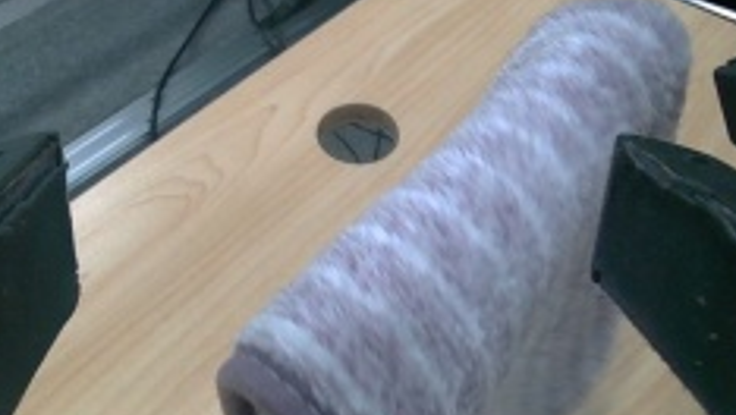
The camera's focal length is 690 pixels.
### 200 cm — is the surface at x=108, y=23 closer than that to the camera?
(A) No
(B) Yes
B

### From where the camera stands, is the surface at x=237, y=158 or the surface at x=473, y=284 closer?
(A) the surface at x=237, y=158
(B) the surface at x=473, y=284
B

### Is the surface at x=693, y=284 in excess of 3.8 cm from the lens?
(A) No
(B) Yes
B

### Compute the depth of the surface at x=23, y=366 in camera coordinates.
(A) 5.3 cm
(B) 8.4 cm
B

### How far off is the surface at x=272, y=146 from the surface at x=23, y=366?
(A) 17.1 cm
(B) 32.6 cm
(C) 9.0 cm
B

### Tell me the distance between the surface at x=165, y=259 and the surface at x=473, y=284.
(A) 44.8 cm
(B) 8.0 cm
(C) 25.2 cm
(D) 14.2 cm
C

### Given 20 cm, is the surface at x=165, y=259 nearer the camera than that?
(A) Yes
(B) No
B

